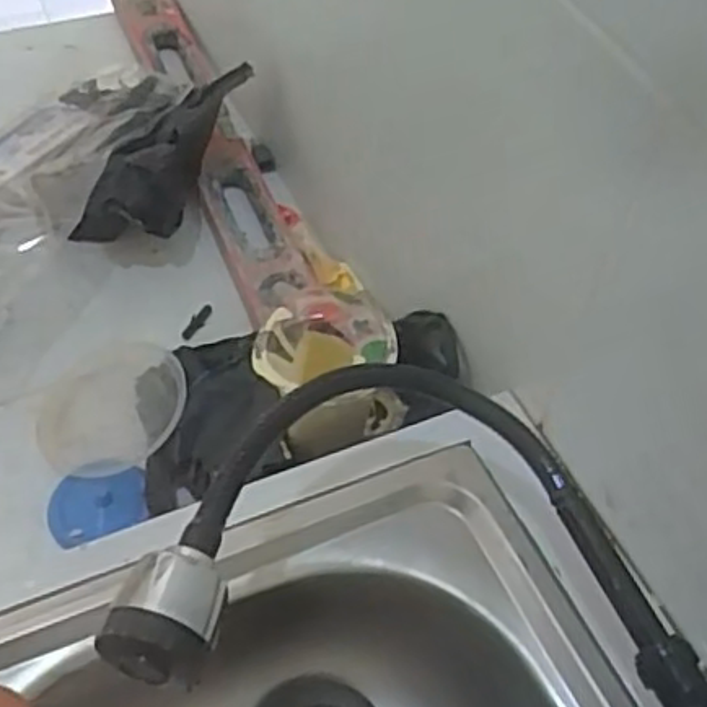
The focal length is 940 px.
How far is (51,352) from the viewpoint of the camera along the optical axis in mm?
801

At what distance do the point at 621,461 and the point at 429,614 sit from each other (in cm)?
16.1

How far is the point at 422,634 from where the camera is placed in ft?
2.03

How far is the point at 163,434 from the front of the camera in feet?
2.34

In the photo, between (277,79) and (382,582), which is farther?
(277,79)

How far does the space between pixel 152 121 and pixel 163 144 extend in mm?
46

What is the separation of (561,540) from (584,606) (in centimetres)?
4.2

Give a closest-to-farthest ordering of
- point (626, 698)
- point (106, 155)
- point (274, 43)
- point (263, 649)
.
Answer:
point (626, 698)
point (263, 649)
point (106, 155)
point (274, 43)

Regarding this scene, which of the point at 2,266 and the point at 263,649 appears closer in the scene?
the point at 263,649

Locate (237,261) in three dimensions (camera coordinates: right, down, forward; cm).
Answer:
(-10.5, -8.3, 84.6)

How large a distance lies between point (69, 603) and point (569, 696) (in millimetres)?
283

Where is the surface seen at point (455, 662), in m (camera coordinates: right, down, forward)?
(0.066, 0.199, 0.613)

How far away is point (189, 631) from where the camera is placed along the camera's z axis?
0.40 m

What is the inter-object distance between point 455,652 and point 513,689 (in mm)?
43

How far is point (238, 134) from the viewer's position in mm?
969

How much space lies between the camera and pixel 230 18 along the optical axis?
1.19 metres

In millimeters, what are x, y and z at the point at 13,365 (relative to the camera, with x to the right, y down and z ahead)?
(-283, 10, 789)

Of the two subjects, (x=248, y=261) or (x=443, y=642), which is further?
(x=248, y=261)

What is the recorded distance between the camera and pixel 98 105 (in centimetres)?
87.4

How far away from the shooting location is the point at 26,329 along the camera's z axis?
0.81 m

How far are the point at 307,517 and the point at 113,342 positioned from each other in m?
0.31

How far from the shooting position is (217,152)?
37.86 inches

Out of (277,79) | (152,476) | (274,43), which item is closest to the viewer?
(152,476)
